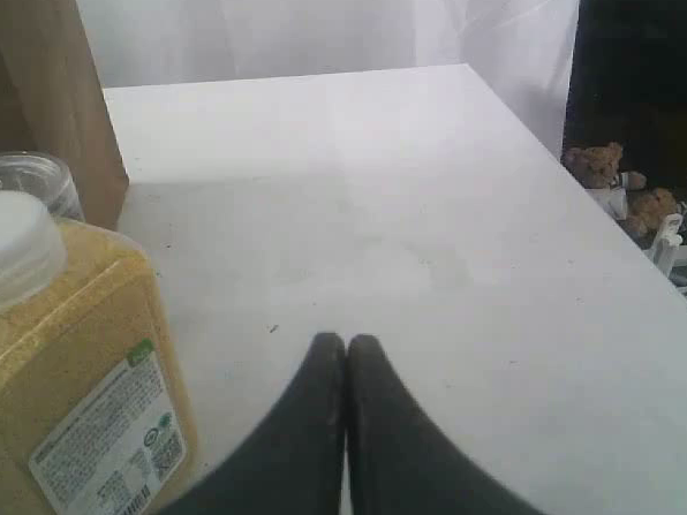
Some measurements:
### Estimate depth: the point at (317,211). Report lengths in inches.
18.1 inches

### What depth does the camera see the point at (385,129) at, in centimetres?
58.0 centimetres

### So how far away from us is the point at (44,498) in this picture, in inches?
7.5 inches

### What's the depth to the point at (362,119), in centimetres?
60.1 centimetres

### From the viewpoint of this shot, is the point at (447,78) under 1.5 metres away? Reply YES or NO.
YES

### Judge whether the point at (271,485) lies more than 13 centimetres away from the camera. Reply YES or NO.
NO

